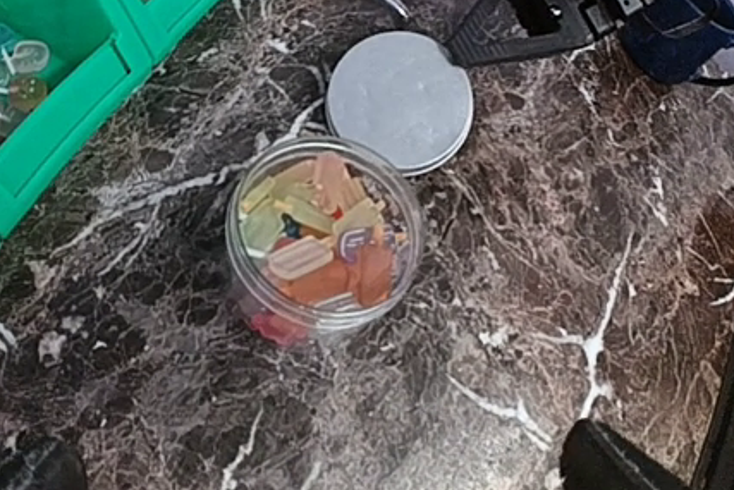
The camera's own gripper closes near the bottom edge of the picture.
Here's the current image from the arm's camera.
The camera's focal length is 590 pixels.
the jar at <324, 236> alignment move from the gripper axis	right by 0.1 cm; down by 4.1 cm
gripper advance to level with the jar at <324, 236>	14.7 cm
